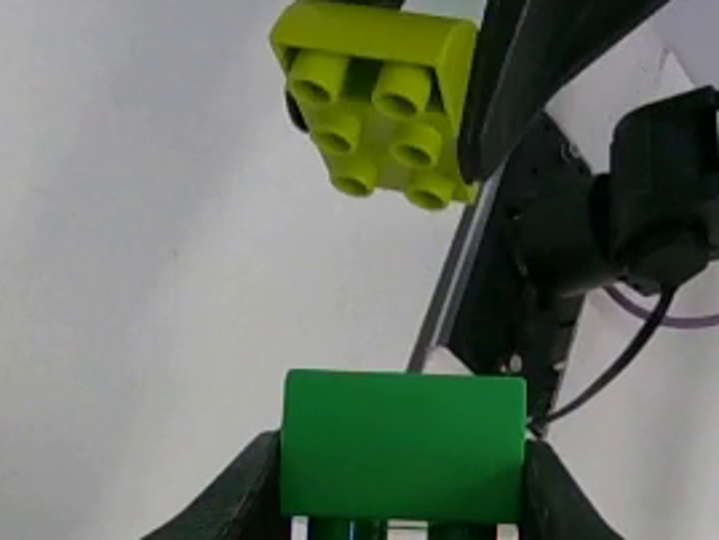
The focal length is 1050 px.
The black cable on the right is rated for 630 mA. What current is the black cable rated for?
The black cable is rated for 630 mA.
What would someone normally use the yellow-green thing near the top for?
It is a toy building brick, used for joining with other bricks to make things.
What's the depth to the point at column 680, row 233 in inches? Return JSON.
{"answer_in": 19.9}
As seen in the photo, which lies farther from the camera: the point at column 44, row 196 or the point at column 327, row 255? Return JSON.
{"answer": "point at column 327, row 255"}
From the camera, how far is the dark green brick located at column 402, row 447 in inches? Return JSON.
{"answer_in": 5.2}
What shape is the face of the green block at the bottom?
A rectangle
Order the point at column 212, row 509 and the point at column 33, row 52 by distance to the camera: which is closest? Return JSON.
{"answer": "point at column 212, row 509"}
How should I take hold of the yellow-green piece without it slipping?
Grip it firmly by two opposite sides and keep the hold steady as you lift it.
